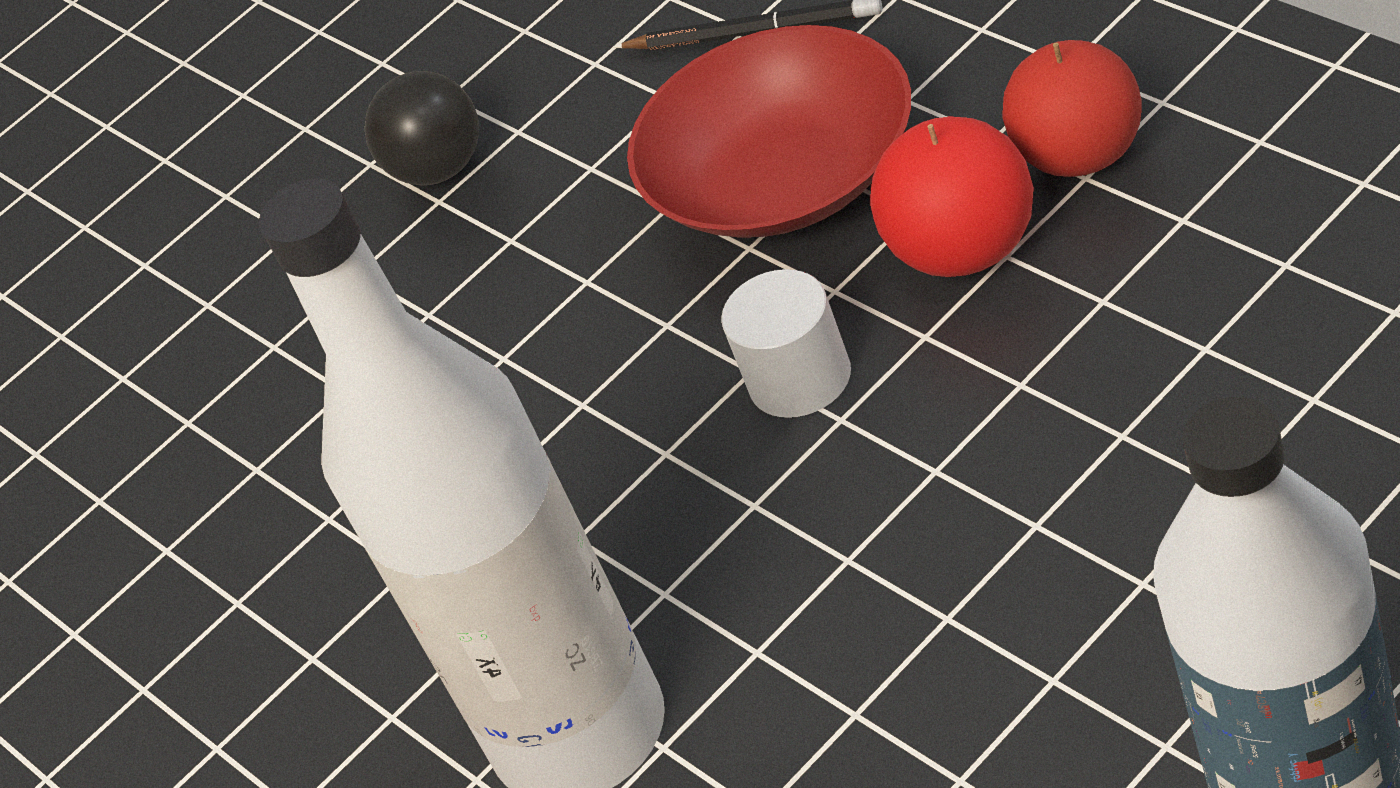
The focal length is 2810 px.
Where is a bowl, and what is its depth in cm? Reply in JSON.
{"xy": [769, 130], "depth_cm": 136.3}
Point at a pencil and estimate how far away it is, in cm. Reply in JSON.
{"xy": [754, 24], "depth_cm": 141.6}
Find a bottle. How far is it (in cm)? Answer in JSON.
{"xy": [1273, 617], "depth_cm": 89.2}
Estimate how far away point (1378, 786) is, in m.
0.967
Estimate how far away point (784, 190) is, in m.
1.331
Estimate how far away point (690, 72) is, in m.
1.365
